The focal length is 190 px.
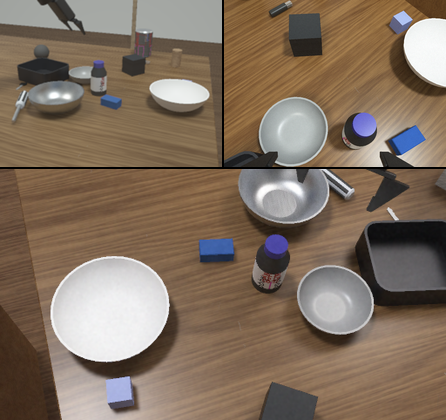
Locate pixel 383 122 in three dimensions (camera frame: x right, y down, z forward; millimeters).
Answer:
(88, 71, 337)

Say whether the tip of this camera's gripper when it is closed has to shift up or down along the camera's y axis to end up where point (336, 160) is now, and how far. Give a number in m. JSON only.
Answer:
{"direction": "down", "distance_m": 0.070}

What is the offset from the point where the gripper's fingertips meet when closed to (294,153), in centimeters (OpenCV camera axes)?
(-6.0, 5.7, 15.5)

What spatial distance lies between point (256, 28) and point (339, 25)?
0.597 feet

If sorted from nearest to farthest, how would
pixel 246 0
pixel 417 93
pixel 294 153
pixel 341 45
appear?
pixel 294 153 → pixel 417 93 → pixel 341 45 → pixel 246 0

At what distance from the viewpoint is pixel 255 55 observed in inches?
15.10

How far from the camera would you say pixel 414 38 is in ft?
1.292

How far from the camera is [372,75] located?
37.5 cm

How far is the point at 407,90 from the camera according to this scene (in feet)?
1.197

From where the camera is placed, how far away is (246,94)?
13.74 inches

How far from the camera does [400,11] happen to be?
44.8cm

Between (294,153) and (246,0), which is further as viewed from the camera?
(246,0)

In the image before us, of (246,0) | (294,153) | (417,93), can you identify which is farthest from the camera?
(246,0)

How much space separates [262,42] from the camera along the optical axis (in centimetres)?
39.7

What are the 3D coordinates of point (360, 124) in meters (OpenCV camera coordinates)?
(0.032, 0.052, 0.238)

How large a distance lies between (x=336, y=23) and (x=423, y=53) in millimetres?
199

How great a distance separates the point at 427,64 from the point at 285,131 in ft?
1.011

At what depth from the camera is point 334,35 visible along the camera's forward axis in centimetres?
41.1

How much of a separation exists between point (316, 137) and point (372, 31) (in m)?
0.260

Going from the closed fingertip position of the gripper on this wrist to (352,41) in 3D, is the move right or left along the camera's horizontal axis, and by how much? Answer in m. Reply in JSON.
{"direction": "right", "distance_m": 0.042}

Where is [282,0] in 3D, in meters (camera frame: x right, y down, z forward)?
(-0.126, -0.197, 0.448)

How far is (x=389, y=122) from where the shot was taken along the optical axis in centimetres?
33.8

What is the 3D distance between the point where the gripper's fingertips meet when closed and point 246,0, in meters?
0.437

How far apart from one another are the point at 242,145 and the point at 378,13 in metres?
0.394

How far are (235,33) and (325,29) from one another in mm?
194

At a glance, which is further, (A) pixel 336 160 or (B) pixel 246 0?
(B) pixel 246 0

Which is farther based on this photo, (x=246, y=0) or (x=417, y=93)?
(x=246, y=0)
